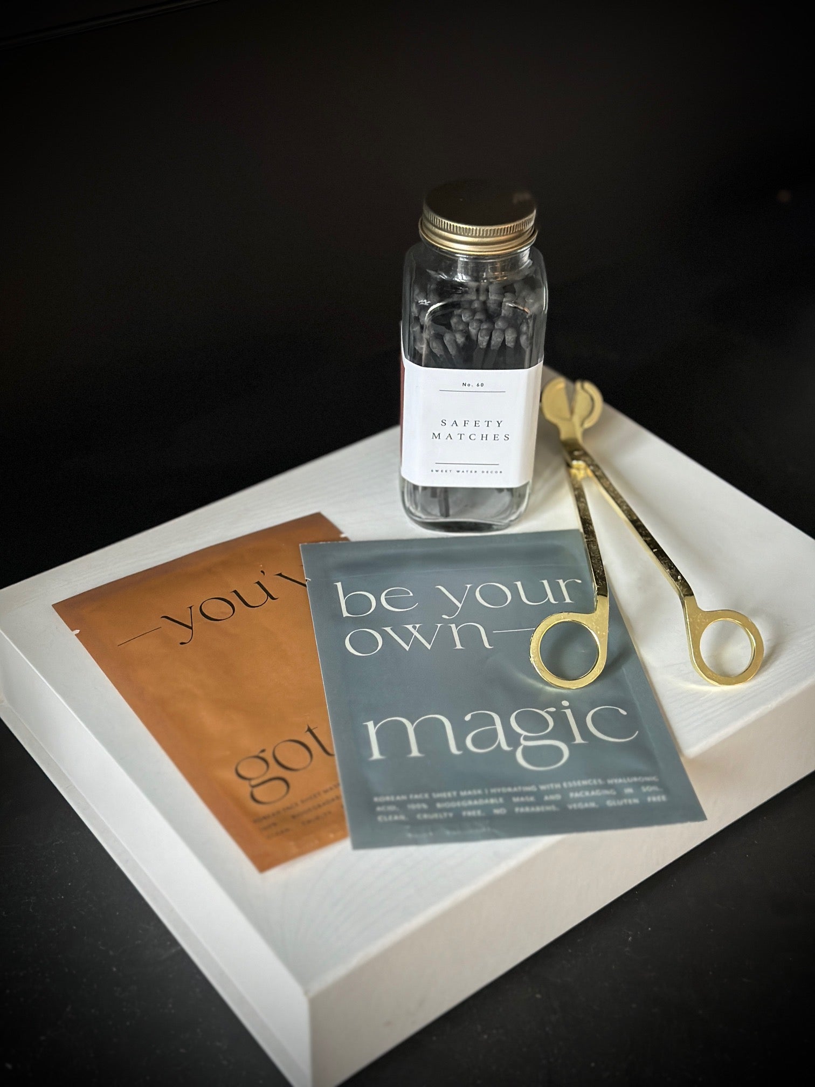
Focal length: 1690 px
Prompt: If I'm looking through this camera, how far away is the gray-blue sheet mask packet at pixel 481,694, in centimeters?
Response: It's 61.6 centimeters away.

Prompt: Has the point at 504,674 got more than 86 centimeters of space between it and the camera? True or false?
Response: False.

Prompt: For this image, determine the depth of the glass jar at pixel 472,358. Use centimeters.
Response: Its depth is about 65.0 centimeters.

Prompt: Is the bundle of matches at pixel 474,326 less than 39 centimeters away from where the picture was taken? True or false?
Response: False.

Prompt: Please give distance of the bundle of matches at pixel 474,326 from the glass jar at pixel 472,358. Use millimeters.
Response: Approximately 14 millimeters.

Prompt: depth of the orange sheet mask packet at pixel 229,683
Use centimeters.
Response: Looks like 62.6 centimeters.

